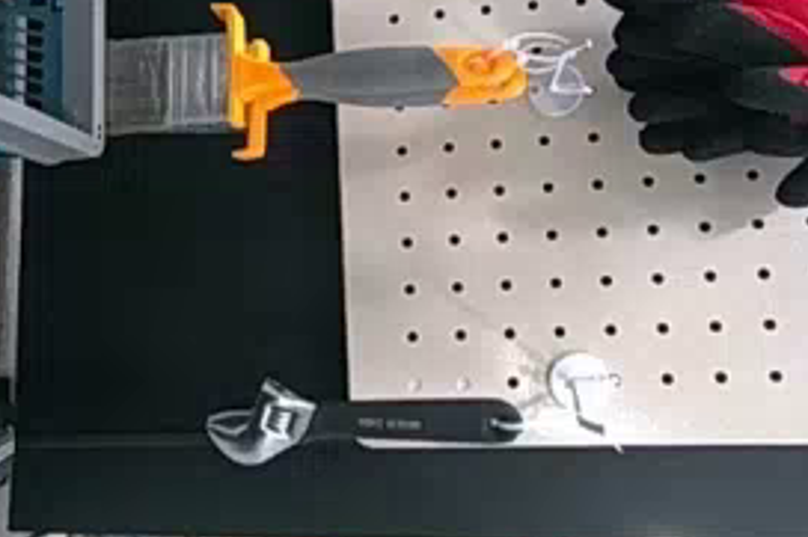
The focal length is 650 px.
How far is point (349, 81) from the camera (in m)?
0.322
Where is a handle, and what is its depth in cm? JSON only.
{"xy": [393, 419], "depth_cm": 30.8}
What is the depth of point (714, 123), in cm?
30.2
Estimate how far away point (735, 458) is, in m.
0.389
